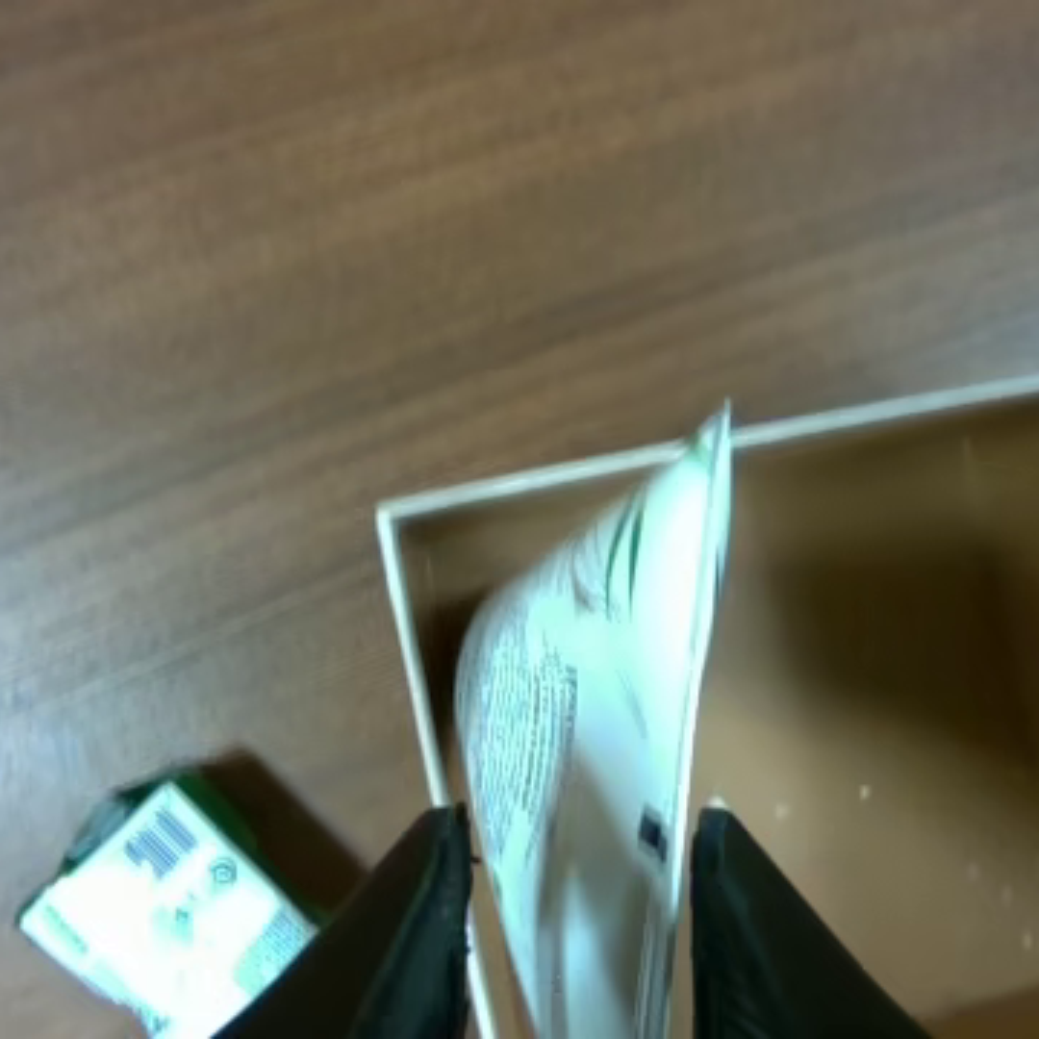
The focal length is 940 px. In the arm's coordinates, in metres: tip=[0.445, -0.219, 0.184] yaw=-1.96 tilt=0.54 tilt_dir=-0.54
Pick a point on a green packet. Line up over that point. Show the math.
Green packet: pixel (165, 919)
Spot straight below the gripper: (523, 682)
Offset right in the picture: about -0.094 m
Offset up in the picture: about -0.059 m
Picture right, in the arm's axes = (cos(yaw), sin(yaw)) = (cos(-1.96), sin(-1.96)) = (-0.379, -0.925)
Picture up, in the arm's axes = (-sin(yaw), cos(yaw)) = (0.925, -0.379)
Move = offset right * picture right + offset up * picture up = -0.094 * (-0.379, -0.925) + (-0.059) * (0.925, -0.379) = (-0.019, 0.109) m
New position = tip + move = (0.445, -0.219) + (-0.019, 0.109) = (0.426, -0.110) m
Distance to move = sqrt((-0.019)^2 + 0.109^2) = 0.111 m
Already lined up (within 0.02 m)? 0.111 >= 0.02, so no
